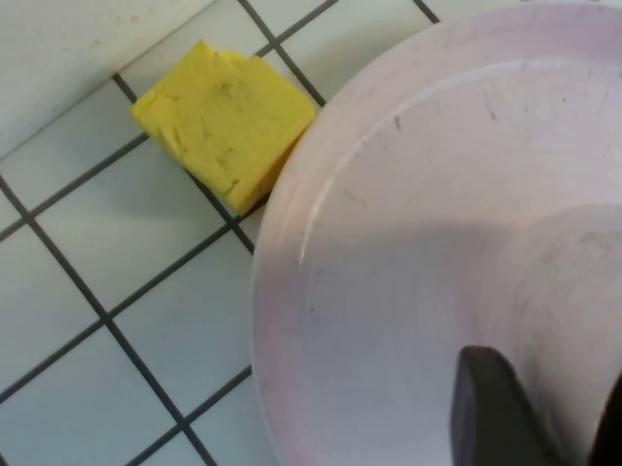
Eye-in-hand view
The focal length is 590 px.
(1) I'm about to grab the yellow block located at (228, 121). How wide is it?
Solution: 43 millimeters
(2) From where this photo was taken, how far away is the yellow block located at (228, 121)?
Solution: 172 millimeters
